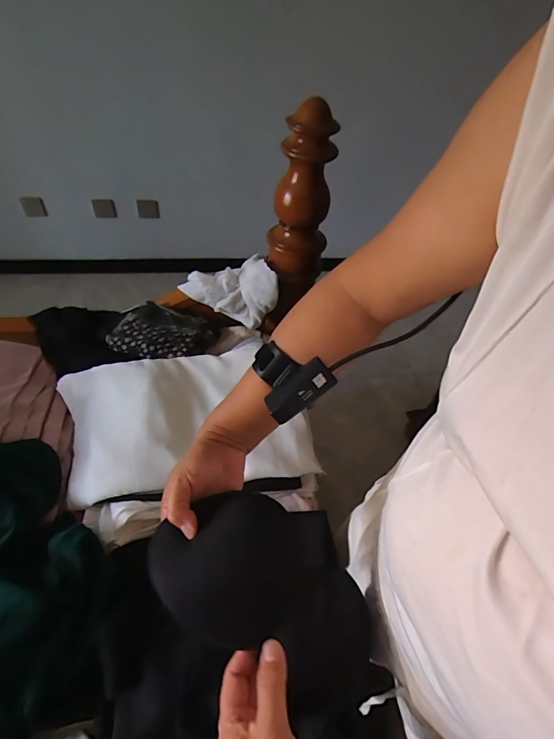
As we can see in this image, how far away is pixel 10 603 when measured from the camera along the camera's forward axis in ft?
1.424

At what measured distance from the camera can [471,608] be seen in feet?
0.762

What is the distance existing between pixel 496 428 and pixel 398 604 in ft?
0.583

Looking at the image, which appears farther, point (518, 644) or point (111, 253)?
point (111, 253)

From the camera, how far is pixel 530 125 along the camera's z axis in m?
0.189

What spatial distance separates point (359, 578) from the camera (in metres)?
0.459

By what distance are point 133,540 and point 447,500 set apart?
1.478 ft

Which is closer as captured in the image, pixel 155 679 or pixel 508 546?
pixel 508 546

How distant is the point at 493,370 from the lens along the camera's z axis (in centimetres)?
22.7

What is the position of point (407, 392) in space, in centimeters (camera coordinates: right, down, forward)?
(55.5, 9.6, 165.0)

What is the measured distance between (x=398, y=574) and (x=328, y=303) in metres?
0.242

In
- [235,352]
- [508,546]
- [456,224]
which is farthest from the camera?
[235,352]

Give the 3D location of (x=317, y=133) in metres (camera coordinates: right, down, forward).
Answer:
(0.067, -0.391, 0.645)

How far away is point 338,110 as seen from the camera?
2.108 feet

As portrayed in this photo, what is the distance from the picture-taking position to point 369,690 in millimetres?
431

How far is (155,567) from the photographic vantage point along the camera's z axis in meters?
0.352

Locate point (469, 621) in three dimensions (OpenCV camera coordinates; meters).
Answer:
(0.115, 0.150, 0.233)

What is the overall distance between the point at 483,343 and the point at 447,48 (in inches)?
25.65

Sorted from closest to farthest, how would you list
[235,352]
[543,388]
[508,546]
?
[543,388], [508,546], [235,352]

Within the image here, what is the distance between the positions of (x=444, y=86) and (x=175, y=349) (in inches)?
26.54

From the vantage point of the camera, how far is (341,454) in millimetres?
1560

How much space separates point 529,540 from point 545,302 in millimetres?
124

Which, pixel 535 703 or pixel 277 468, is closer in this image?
pixel 535 703
